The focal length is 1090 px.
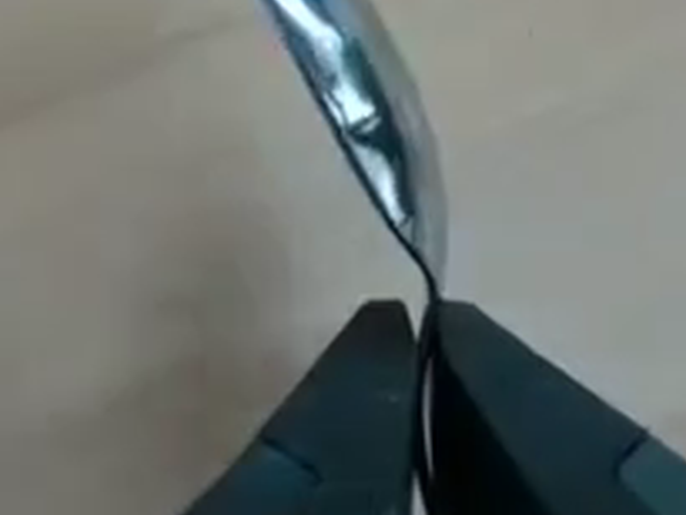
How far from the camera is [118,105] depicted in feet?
0.425

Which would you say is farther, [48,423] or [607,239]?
[607,239]

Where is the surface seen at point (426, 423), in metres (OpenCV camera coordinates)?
(0.007, 0.013, 0.090)

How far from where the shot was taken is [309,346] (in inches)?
5.24

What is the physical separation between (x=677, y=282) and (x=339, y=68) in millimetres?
67

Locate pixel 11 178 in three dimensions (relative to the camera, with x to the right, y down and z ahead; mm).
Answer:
(-38, -9, 124)

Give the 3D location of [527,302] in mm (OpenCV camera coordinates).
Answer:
(24, 6, 144)

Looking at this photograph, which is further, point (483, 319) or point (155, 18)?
point (155, 18)

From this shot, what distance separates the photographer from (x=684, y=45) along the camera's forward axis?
0.160m

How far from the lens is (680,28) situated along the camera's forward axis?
0.527 feet

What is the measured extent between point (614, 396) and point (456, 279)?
2.7 cm

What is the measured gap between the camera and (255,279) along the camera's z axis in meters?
0.132

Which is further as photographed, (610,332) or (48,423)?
(610,332)

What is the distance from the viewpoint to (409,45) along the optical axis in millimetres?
145

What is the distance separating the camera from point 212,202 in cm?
13.2

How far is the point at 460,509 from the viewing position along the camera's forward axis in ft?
0.286

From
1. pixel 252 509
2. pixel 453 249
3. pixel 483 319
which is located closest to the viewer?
pixel 252 509

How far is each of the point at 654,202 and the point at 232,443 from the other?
0.069 m

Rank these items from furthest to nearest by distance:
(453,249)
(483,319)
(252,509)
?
(453,249) > (483,319) > (252,509)

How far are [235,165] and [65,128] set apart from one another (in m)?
0.021

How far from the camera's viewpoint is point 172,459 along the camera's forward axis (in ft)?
0.411

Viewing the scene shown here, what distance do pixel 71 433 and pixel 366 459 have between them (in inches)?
2.33
